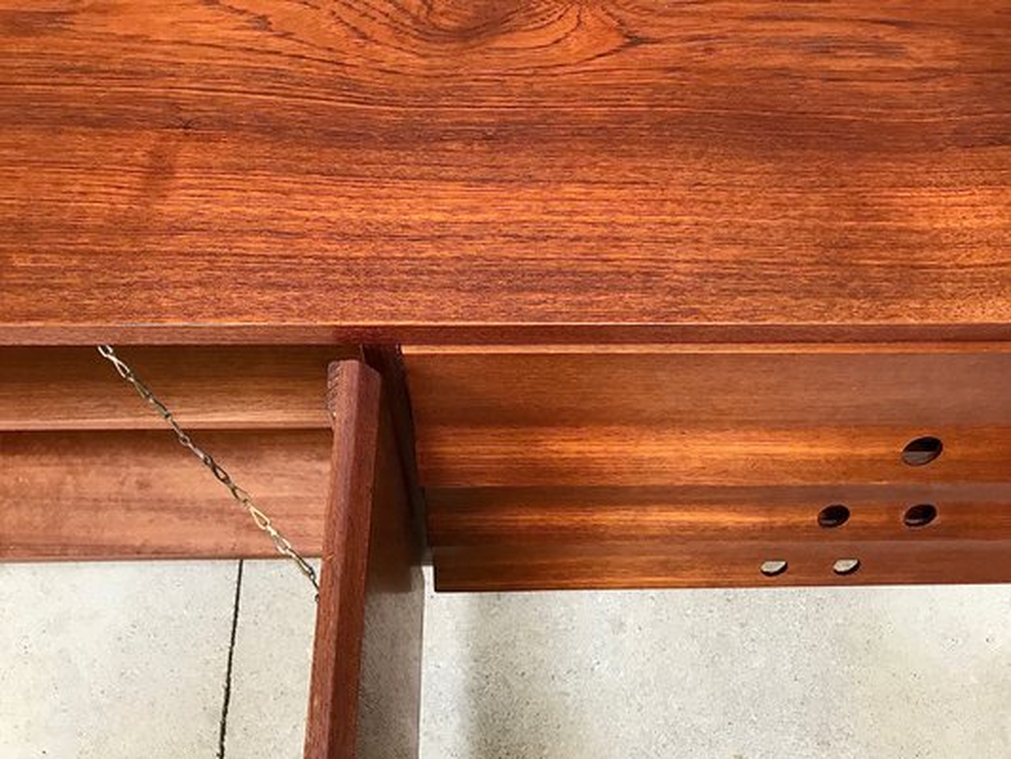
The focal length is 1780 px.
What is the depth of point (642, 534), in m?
1.688
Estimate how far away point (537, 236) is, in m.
1.429
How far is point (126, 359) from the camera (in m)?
1.569
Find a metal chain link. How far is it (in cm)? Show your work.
Position in the image: (213, 467)
Opposite edges: (101, 346), (317, 592)
Size in pixels = √((317 - 101)² + (592 - 346)²) = 327 px
Physical size ≈ 27.0 cm
Distance from the camera = focal length × physical size / size in pixels = 1780 × 27.0 / 327 = 147.0 cm
